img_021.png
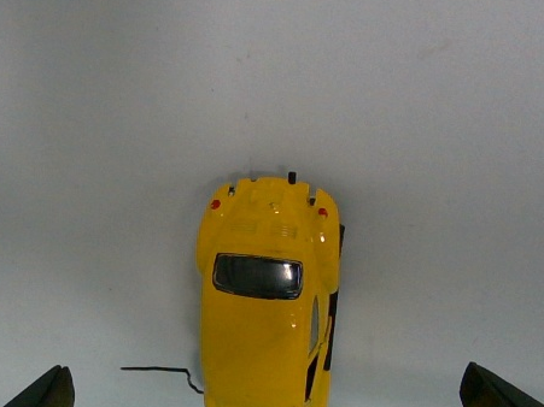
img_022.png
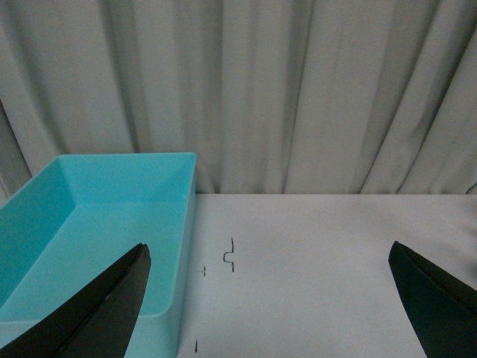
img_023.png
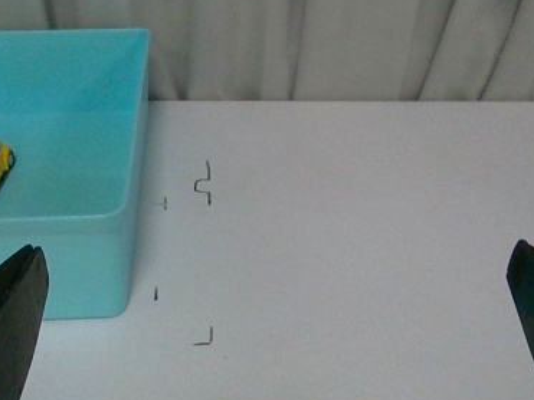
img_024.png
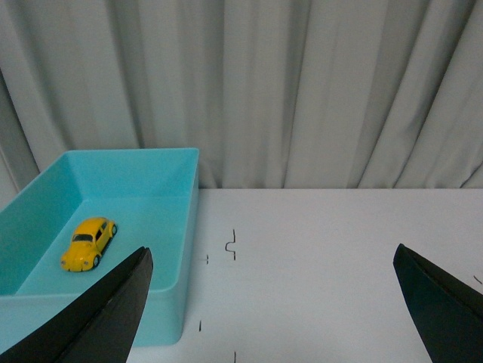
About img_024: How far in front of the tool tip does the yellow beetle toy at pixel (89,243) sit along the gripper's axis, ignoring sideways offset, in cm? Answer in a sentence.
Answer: That'd be 24.3cm.
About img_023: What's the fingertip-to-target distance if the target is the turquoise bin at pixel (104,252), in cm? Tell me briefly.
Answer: 28.0cm, roughly.
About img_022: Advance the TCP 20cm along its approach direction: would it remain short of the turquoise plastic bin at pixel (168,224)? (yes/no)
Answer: yes
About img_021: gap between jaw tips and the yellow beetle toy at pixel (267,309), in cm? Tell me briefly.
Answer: Something like 3.9cm.
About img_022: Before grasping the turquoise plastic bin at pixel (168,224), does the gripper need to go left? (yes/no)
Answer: yes
